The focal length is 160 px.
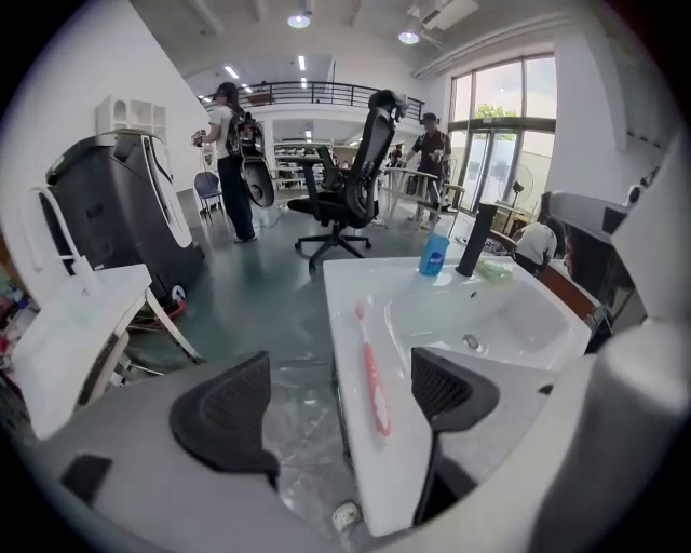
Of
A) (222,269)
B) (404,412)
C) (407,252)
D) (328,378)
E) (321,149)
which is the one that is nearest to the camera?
(404,412)

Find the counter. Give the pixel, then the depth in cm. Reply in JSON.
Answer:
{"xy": [343, 284], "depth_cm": 30.6}

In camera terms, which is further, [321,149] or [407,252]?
[321,149]

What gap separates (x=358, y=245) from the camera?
1.569m

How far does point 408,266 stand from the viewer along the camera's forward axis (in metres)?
0.365

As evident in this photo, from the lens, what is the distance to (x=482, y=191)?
10.754 feet

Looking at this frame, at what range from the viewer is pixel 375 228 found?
2.030 m

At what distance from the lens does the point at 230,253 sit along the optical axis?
4.361 ft

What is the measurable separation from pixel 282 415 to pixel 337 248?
125.0cm

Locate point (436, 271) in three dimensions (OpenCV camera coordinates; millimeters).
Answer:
(209, -4, 337)

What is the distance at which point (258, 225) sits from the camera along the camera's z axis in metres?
1.955

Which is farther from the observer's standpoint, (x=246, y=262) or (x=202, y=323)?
(x=246, y=262)

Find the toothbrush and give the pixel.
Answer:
(371, 381)

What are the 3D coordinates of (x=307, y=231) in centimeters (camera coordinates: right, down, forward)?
(-42.2, -48.1, 182.1)

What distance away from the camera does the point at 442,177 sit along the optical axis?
1.766m

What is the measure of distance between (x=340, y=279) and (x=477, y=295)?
34.7cm

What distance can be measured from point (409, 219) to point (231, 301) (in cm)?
270.7

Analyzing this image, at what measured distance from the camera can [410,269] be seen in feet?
1.173

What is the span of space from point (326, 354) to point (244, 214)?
4.950 ft
